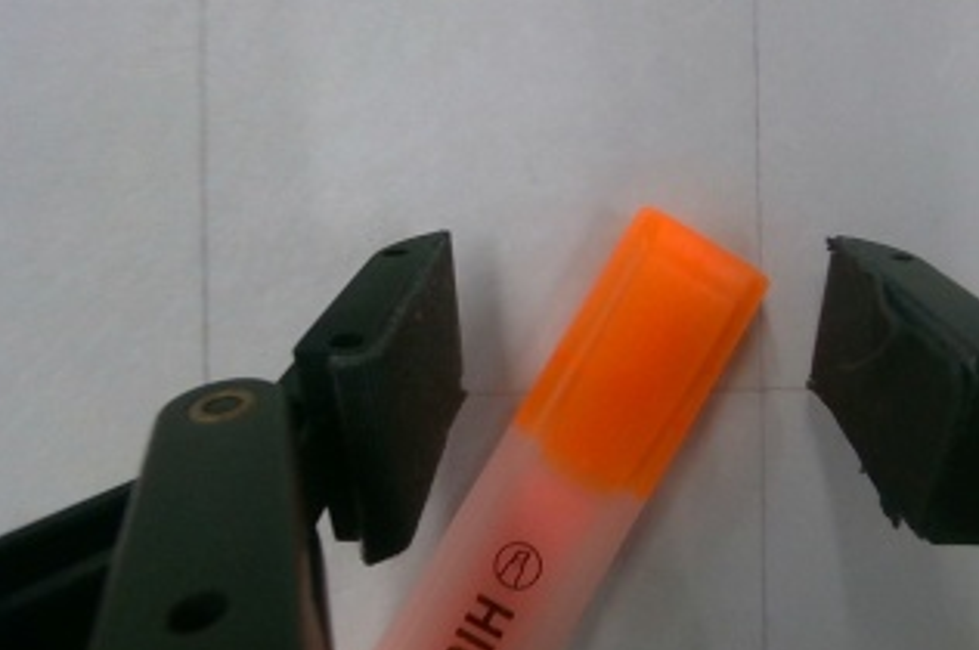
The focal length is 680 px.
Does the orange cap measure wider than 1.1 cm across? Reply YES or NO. YES
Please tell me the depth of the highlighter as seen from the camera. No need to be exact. Looks like 10 cm.
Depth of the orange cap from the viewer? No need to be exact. Around 10 cm.
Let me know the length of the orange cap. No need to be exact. close to 4 cm
